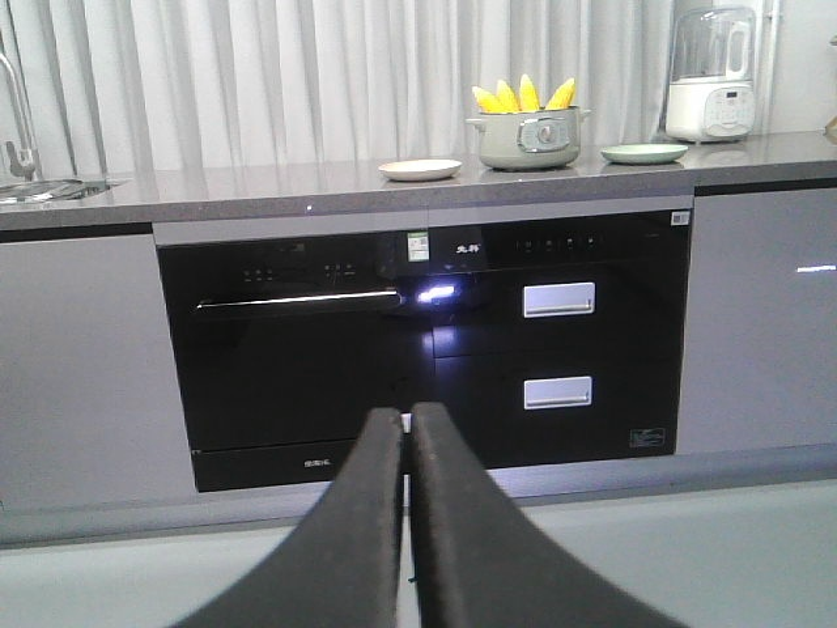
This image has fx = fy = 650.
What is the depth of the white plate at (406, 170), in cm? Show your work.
True size ≈ 17.7 cm
Edges: (379, 170), (457, 170)
Size in the image = 457 − 379 = 78 px
Depth = focal length × true size / size in the image = 650 × 17.7 / 78 = 147.5 cm
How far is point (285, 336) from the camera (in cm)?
145.9
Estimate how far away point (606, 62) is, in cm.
193.7
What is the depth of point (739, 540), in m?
1.452
